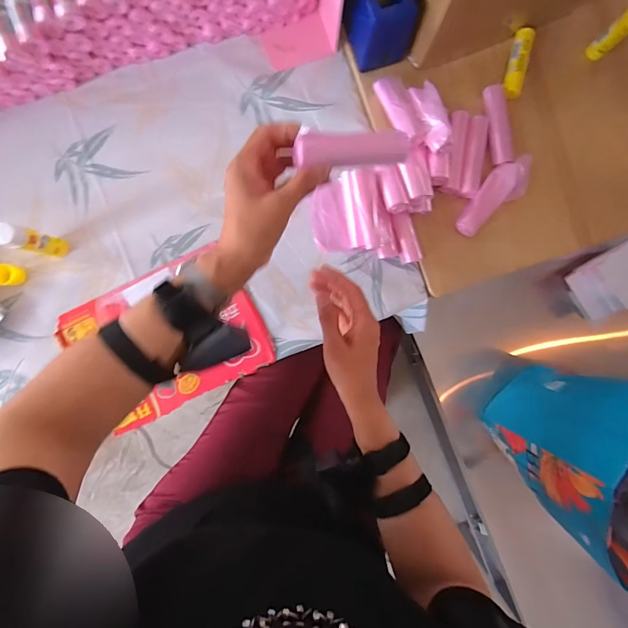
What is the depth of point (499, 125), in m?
0.56
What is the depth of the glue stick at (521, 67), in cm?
56.5
